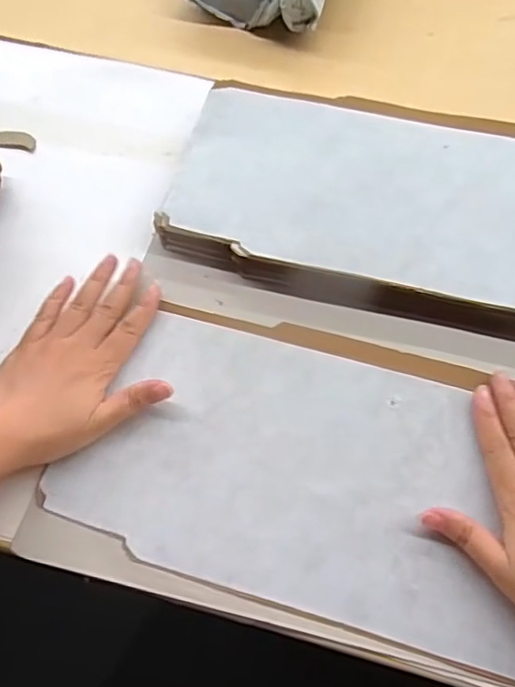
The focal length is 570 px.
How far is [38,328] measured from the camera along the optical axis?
17.17 inches

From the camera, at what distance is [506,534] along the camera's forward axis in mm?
350

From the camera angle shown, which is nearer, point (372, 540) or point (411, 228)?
point (372, 540)

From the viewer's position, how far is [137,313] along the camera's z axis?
0.448 m

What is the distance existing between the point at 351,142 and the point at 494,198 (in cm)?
13.1

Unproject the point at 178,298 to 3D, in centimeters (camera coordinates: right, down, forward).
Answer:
(-6.3, -3.6, 46.1)

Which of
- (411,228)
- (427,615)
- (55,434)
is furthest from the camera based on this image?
(411,228)

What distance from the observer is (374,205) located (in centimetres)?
45.8

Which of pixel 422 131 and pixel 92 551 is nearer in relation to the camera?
pixel 92 551

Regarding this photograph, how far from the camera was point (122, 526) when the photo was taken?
38.3cm

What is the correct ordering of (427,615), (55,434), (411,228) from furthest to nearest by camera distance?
(411,228), (55,434), (427,615)

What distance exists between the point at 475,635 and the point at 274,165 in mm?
375

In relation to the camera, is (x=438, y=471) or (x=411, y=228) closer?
(x=438, y=471)

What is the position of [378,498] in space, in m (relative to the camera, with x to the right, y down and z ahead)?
(0.082, 0.105, 0.380)

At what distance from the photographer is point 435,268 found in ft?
1.419

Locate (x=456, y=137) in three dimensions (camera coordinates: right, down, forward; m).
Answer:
(0.175, -0.182, 0.482)

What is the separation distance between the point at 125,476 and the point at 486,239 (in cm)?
32.7

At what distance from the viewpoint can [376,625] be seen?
34.2cm

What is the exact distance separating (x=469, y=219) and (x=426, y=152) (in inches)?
2.96

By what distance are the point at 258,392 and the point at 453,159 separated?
262 mm

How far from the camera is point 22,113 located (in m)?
0.565

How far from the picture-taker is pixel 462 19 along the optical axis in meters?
0.588
